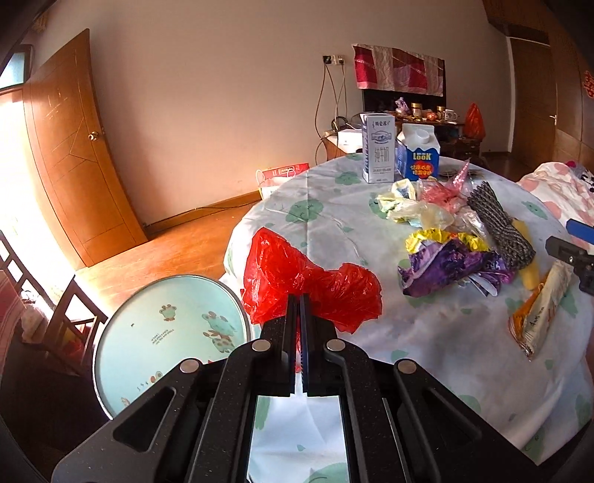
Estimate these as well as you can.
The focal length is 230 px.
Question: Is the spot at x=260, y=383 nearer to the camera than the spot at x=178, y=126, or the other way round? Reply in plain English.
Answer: Weighing the spot at x=178, y=126 against the spot at x=260, y=383 for camera distance, the nearer is the spot at x=260, y=383.

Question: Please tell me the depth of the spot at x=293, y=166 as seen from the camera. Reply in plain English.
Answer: The camera sees the spot at x=293, y=166 at a depth of 1.55 m.

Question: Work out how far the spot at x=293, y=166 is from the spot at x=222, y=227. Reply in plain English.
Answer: From the spot at x=293, y=166 to the spot at x=222, y=227 it is 0.65 m.

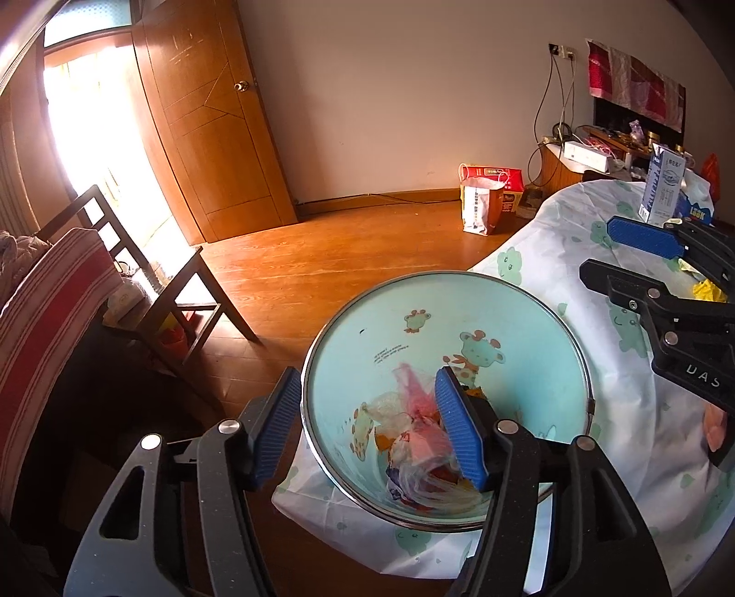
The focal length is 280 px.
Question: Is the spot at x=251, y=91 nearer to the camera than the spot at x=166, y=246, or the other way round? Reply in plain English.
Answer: Weighing the spot at x=166, y=246 against the spot at x=251, y=91 for camera distance, the nearer is the spot at x=251, y=91.

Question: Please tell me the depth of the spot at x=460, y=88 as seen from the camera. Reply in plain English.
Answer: The camera sees the spot at x=460, y=88 at a depth of 1.14 m.

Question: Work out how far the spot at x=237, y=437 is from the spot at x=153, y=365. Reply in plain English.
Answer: From the spot at x=237, y=437 to the spot at x=153, y=365 it is 1.01 m.

